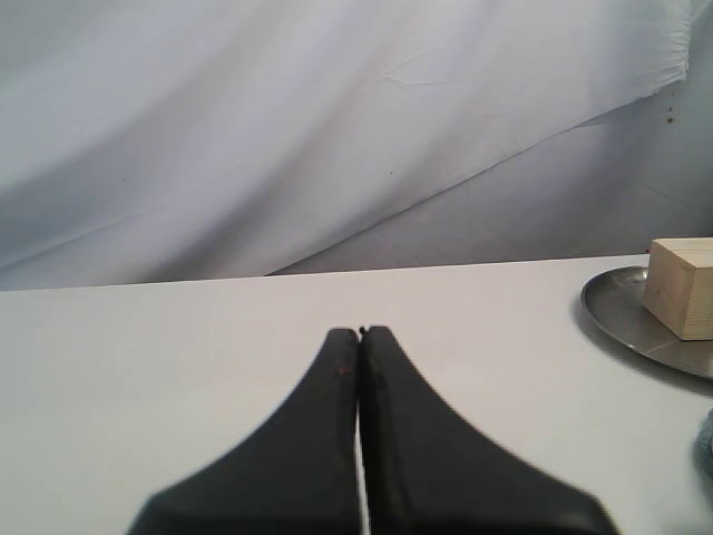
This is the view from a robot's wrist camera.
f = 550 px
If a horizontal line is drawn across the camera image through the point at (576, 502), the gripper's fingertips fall above it.
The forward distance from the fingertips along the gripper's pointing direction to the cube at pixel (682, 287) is 290 mm.
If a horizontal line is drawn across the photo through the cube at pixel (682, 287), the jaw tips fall below it.
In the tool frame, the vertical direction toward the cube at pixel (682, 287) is down.
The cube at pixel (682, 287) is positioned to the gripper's right.
